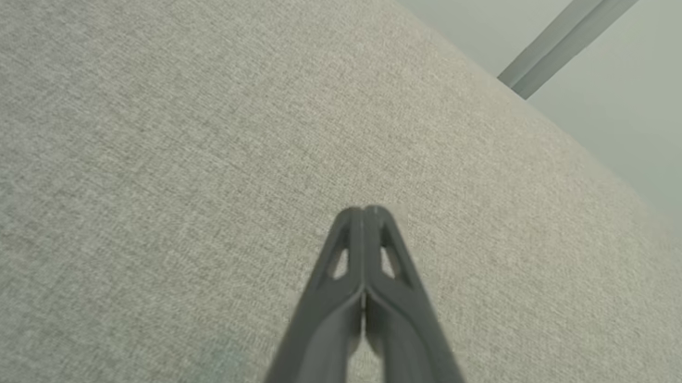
- the camera and the spot at 653,166 less than 60 cm apart?
= no
- Who is nearer to the camera, the spot at 680,38 or the spot at 267,301?
= spot at 267,301
- Compared with the spot at 281,59, is the spot at 239,95 closer to the camera?
= yes
- Need the closer of the spot at 574,120 and the spot at 582,27 to the camera.
= spot at 582,27
- Length of the straight line joining the spot at 574,120 and the spot at 582,27 in cm? Digits only.
= 15.9
